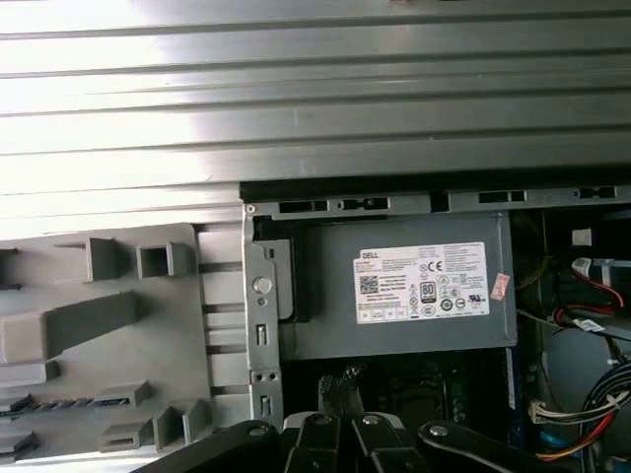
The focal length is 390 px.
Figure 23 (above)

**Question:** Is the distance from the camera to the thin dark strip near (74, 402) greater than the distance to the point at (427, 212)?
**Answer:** Yes

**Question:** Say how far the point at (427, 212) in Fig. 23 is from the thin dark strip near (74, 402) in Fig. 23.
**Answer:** The distance is about 35.2 centimetres.

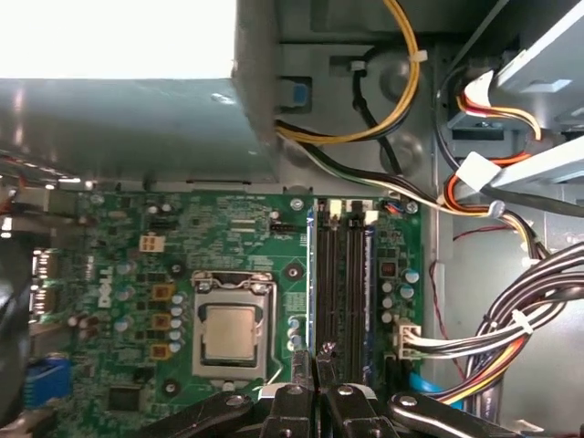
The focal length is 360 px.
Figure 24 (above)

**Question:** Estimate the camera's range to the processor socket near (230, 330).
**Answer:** I'd say 22.3 centimetres.

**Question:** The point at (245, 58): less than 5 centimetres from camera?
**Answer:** No

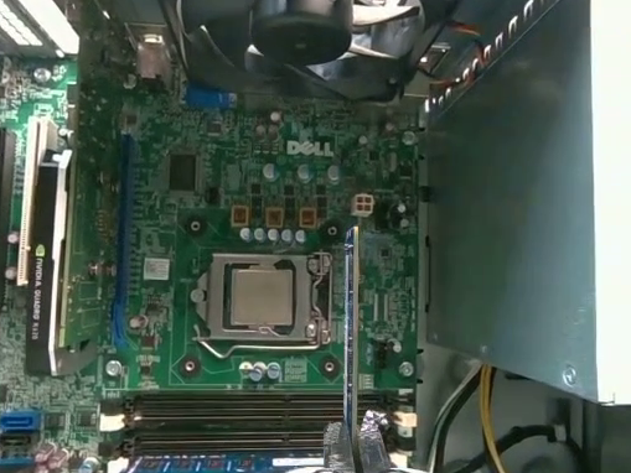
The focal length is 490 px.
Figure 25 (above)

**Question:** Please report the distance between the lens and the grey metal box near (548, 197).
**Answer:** 16.7 centimetres, roughly.

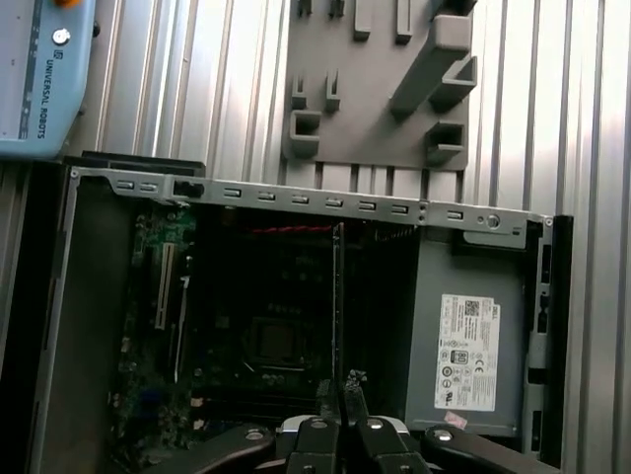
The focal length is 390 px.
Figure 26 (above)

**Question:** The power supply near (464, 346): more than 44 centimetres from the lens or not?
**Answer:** No

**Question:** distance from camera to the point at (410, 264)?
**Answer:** The camera is 28.9 centimetres from the point at (410, 264).

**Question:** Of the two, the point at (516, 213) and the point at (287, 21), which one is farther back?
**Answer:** The point at (287, 21) is further.

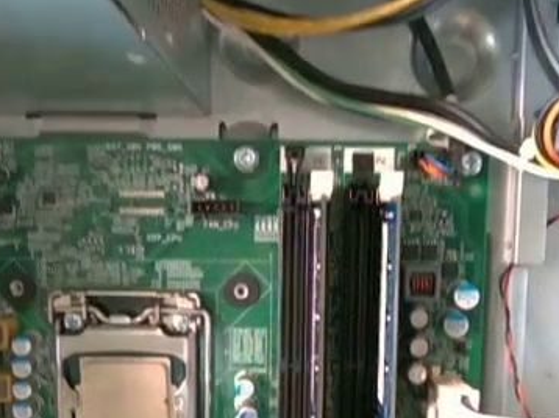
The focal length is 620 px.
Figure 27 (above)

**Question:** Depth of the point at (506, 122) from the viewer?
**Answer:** That's 21.4 centimetres.

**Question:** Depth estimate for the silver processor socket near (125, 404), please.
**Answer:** It's about 19.8 centimetres away.

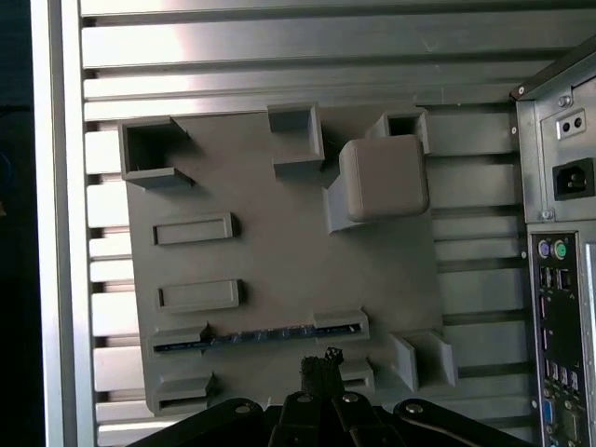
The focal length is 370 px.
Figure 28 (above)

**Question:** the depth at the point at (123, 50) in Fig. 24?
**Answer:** Looks like 9.5 centimetres.

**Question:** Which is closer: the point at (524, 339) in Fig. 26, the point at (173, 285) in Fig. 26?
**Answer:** The point at (524, 339) in Fig. 26.

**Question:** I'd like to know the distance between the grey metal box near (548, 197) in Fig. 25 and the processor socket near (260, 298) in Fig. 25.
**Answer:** Straight line: 15.3 centimetres.

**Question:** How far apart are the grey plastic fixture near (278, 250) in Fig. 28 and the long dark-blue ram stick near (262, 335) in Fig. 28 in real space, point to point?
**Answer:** Best guess: 5.9 centimetres.

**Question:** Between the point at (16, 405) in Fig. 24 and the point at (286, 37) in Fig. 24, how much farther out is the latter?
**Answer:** by 7.5 centimetres

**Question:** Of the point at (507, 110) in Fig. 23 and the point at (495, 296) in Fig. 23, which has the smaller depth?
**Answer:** Should be the point at (495, 296) in Fig. 23.

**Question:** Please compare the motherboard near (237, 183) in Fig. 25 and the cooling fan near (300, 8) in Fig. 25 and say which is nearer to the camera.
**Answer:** It looks like the cooling fan is nearer.

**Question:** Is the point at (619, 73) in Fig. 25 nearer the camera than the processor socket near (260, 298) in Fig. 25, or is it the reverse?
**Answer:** The point at (619, 73) in Fig. 25, I think.

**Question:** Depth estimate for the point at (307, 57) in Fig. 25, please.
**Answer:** That's 19.4 centimetres.

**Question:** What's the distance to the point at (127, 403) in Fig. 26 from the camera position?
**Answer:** 38.7 centimetres.

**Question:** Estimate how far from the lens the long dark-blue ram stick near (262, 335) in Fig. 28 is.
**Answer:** Roughly 24.7 centimetres from the viewpoint.

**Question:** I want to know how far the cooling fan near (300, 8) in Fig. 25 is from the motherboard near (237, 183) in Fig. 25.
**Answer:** The distance is about 12.3 centimetres.

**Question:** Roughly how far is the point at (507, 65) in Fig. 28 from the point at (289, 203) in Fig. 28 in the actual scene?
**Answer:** Roughly 20.0 centimetres.

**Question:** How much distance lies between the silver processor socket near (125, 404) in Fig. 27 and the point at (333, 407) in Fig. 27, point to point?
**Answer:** 6.8 centimetres

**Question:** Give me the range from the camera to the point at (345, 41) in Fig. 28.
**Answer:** Close to 27.8 centimetres.

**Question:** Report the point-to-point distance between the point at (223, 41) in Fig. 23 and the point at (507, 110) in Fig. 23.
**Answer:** roughly 29.1 centimetres

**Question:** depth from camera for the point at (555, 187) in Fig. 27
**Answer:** Estimated at 21.4 centimetres.

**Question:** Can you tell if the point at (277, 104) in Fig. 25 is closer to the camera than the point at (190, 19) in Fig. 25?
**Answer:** No

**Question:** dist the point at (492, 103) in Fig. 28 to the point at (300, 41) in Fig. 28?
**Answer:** That's roughly 15.4 centimetres.

